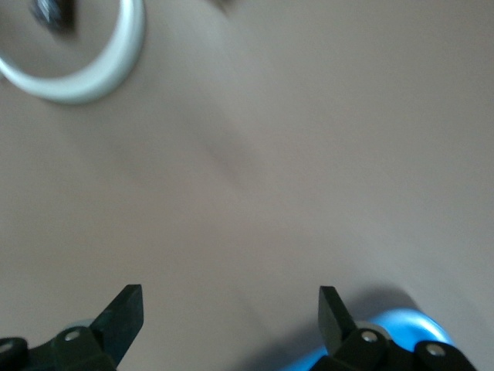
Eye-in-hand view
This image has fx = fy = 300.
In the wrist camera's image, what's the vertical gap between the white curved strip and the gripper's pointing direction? up by 6.0 in
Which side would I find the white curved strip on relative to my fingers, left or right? left
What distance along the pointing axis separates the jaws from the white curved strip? 5.3 in
